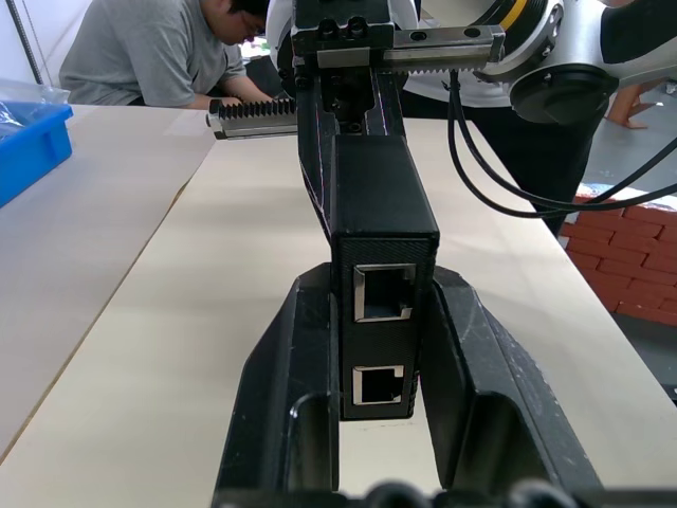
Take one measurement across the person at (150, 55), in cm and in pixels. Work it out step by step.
Physical span ≈ 43.2 cm
Opposite edges: (67, 55), (240, 55)
Span in the image = 240 − 67 = 173 px
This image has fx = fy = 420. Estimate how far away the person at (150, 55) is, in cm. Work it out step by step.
Depth = focal length × physical span / span in the image = 420 × 43.2 / 173 = 104.9 cm
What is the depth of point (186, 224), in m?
0.41
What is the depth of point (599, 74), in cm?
26.5
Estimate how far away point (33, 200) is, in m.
0.45
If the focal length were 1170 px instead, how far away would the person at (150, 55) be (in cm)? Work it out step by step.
Depth = focal length × physical span / span in the image = 1170 × 43.2 / 173 = 292.2 cm
